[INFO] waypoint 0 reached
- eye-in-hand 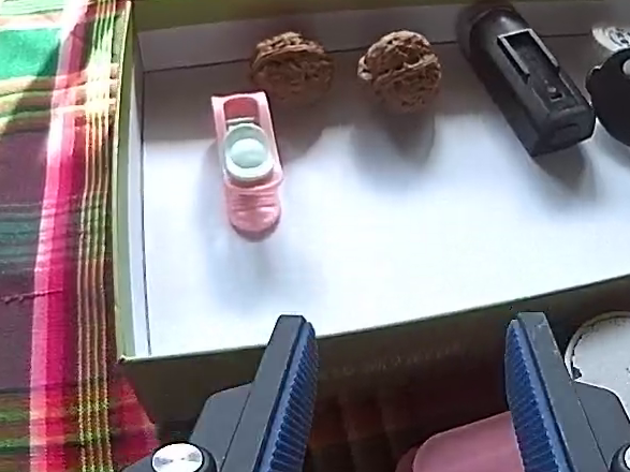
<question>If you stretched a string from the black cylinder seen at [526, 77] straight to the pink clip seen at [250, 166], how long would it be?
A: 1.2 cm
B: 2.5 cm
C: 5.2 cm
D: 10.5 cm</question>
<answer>D</answer>
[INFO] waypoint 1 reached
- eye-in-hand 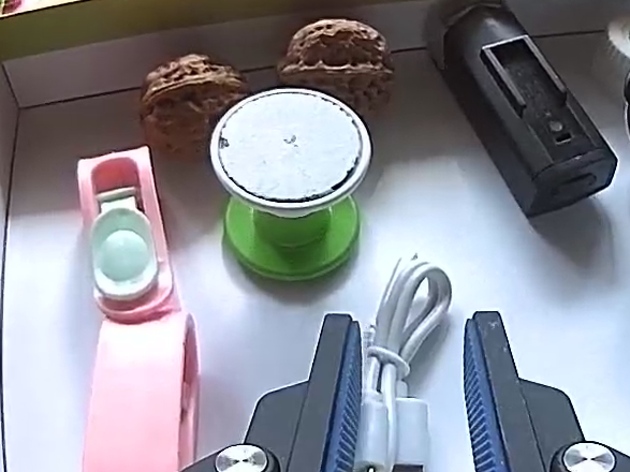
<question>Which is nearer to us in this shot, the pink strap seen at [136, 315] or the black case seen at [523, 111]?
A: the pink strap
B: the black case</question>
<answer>A</answer>
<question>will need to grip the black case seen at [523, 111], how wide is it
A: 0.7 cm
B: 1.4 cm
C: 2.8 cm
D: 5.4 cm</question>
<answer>C</answer>
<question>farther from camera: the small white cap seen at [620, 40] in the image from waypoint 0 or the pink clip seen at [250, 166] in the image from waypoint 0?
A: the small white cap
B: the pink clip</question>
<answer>A</answer>
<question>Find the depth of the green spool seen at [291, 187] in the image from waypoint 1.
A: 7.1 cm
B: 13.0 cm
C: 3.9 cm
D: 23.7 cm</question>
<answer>B</answer>
